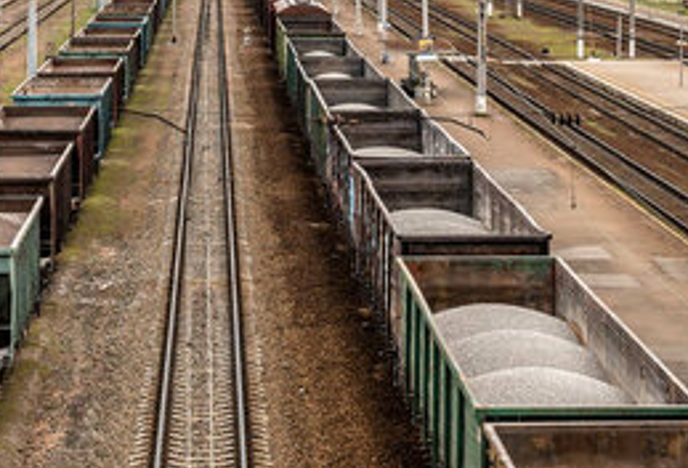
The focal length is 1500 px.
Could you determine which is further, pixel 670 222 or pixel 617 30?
pixel 617 30

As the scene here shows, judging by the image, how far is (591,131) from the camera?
164ft

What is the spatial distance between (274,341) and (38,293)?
4.52m

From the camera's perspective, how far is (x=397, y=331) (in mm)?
22690

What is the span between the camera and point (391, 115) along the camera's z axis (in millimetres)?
34521

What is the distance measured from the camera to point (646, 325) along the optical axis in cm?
2721

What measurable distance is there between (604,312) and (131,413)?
22.8ft

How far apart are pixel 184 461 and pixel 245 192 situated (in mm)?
18938

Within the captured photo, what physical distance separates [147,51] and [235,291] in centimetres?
3835

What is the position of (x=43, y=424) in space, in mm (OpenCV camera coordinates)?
(-4247, 2694, 21157)

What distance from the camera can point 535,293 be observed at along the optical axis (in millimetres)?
21807

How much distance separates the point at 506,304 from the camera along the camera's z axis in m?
21.6

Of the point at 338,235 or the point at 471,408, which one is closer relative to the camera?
the point at 471,408

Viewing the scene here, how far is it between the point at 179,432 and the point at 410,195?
918 centimetres

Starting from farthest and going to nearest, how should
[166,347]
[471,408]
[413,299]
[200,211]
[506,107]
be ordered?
[506,107]
[200,211]
[166,347]
[413,299]
[471,408]

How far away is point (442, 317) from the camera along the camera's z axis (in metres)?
20.3

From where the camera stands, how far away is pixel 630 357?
1783 centimetres

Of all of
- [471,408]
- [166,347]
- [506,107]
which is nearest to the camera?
[471,408]

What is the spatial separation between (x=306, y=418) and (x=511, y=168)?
22.4 m

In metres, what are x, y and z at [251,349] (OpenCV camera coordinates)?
(-1.54, 1.90, 24.83)

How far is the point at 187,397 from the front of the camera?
22.3m

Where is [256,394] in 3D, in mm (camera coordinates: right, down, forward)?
(-1317, 2398, 22590)
